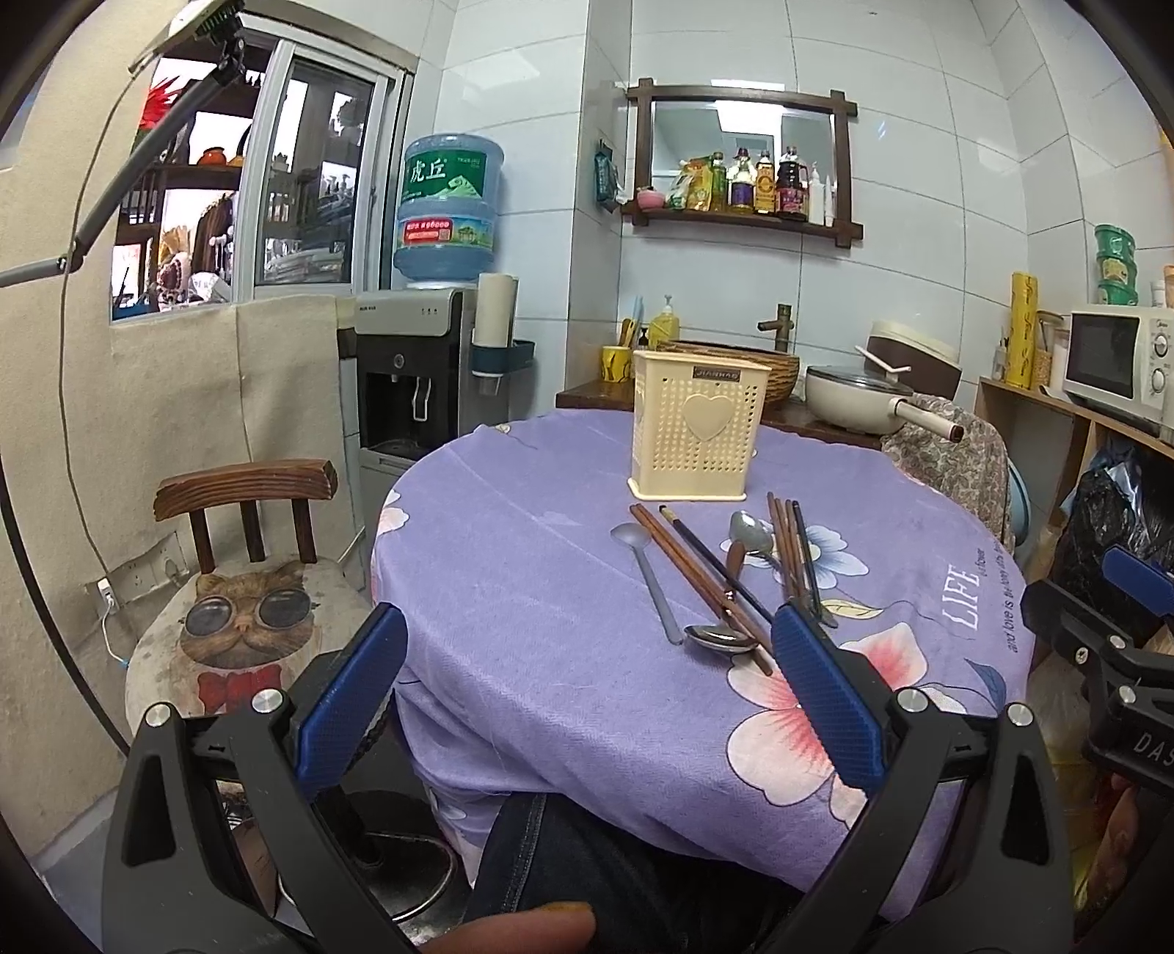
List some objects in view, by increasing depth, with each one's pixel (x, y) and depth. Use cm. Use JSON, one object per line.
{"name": "metal spoon", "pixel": [723, 639], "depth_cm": 24.7}
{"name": "wooden chopstick", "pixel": [705, 585], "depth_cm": 32.2}
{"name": "metal spoon", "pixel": [755, 534], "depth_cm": 38.5}
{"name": "metal spoon", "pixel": [634, 536], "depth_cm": 39.9}
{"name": "cream plastic utensil holder", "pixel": [698, 417], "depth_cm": 45.8}
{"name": "white frying pan", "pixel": [858, 400], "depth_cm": 85.0}
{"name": "blue water jug", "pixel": [447, 215], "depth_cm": 89.1}
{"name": "paper towel roll", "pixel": [497, 293], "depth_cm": 91.9}
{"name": "black water dispenser", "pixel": [420, 388], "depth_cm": 100.6}
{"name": "wooden framed mirror", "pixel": [675, 124], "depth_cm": 116.8}
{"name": "yellow cup", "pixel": [615, 361], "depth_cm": 131.9}
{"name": "soap dispenser bottle", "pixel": [665, 326], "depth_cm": 134.0}

